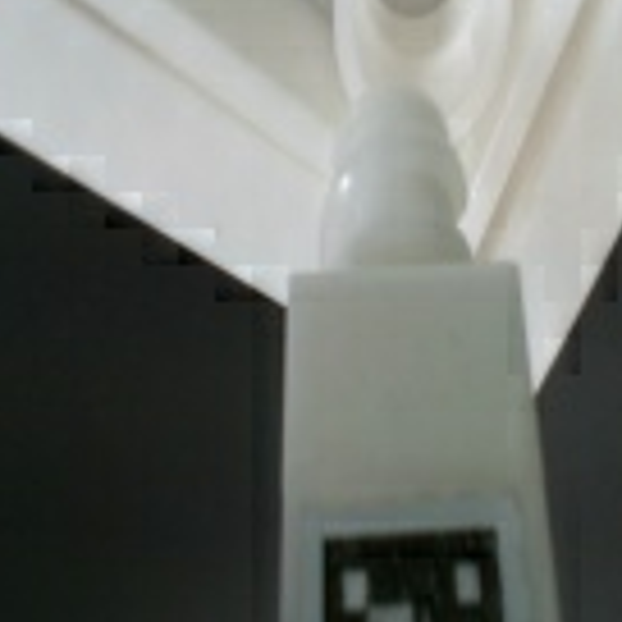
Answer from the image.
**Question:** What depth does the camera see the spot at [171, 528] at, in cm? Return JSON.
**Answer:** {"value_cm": 22.4}

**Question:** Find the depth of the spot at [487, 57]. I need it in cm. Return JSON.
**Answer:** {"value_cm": 13.4}

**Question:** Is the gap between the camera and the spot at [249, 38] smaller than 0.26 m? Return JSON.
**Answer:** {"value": true}

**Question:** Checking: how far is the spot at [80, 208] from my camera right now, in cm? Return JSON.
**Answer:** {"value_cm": 18.4}

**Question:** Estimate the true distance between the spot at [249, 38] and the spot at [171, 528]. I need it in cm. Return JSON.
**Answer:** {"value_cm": 11.2}

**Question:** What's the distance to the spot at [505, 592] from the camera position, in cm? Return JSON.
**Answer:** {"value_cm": 7.2}

